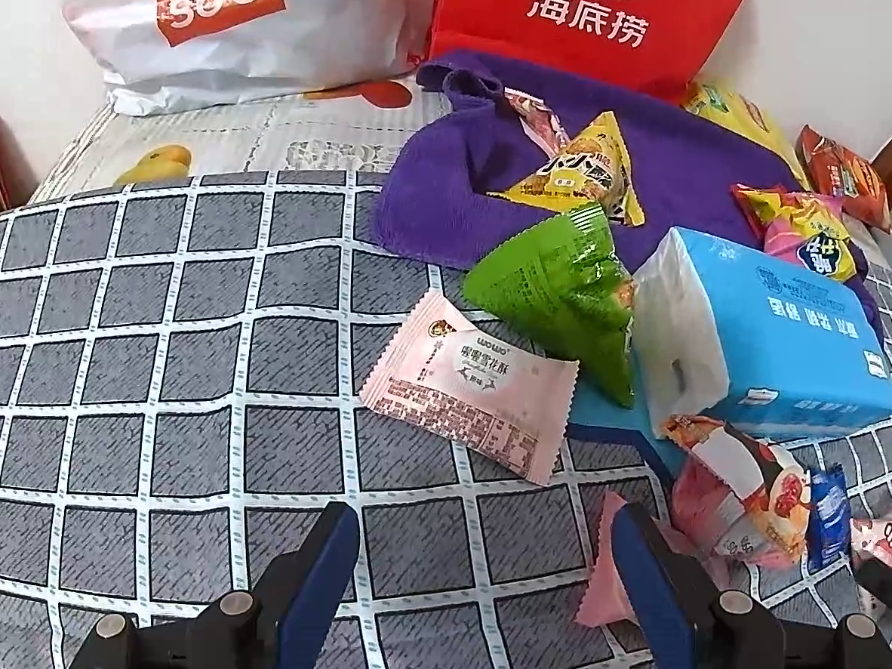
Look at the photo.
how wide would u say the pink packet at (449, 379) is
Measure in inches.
1.6
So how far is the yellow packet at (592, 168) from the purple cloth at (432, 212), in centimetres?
8.1
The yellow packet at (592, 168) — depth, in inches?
8.0
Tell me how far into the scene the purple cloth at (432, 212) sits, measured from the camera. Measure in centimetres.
19.6
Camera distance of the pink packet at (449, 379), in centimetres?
17.2
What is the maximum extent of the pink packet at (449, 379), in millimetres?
76
